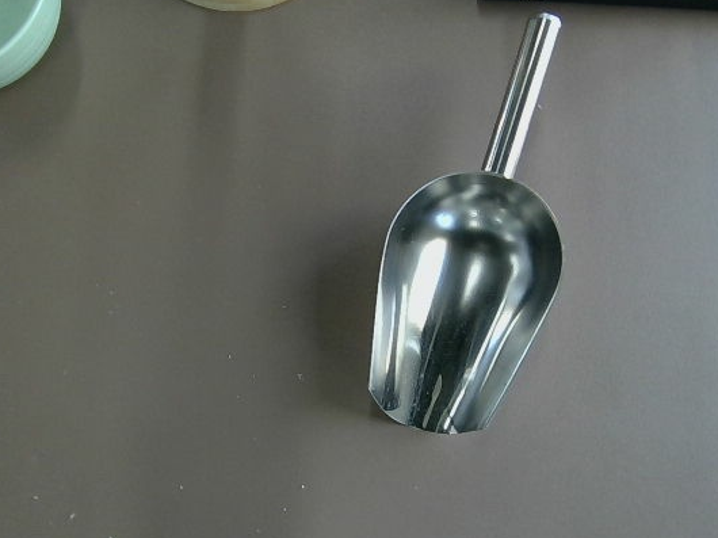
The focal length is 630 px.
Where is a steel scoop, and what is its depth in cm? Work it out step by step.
Location: (472, 252)
Opposite edges: (404, 205), (558, 236)
Apparent size = sqrt((558 - 404)^2 + (236 - 205)^2) = 157 px
Real size ≈ 8.4 cm
Distance from the camera = focal length * real size / apparent size = 630 * 8.4 / 157 = 33.7 cm
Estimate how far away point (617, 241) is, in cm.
37.7
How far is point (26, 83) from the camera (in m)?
0.402
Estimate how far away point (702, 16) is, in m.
0.399
